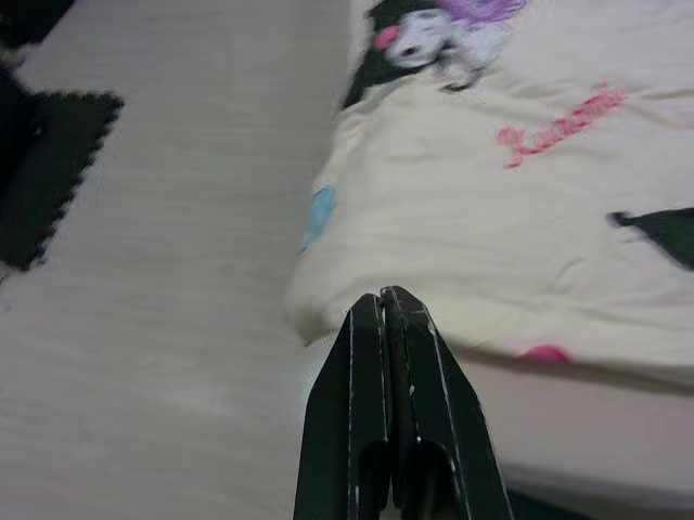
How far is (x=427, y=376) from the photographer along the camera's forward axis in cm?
7.4

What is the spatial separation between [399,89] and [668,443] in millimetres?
429

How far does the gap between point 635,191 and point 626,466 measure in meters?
0.24

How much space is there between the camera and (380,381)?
75mm

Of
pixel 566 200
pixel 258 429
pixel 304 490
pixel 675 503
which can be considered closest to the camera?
pixel 304 490

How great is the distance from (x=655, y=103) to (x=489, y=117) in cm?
16.2

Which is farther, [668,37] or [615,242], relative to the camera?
[668,37]

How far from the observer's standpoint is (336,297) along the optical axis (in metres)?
0.43

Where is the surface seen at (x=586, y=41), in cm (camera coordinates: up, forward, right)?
(24.6, 48.9, 26.1)

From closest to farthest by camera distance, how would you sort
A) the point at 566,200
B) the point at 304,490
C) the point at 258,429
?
the point at 304,490 → the point at 566,200 → the point at 258,429

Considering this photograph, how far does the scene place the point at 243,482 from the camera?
2.627ft

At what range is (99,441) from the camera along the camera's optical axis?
0.84 metres

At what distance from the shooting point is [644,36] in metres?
0.48

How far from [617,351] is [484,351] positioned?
0.335 feet

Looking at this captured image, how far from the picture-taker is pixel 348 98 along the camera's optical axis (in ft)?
1.93

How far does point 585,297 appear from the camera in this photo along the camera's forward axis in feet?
1.24

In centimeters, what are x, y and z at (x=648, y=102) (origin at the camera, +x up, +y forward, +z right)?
(16.5, 45.1, 30.4)

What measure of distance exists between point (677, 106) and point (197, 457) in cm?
88.1

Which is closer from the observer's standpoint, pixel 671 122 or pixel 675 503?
pixel 675 503

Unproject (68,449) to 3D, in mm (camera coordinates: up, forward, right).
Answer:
(-350, 844, -530)

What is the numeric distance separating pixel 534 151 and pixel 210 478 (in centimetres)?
75.7

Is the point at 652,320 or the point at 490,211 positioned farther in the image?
the point at 490,211

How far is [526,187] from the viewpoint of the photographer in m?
0.43
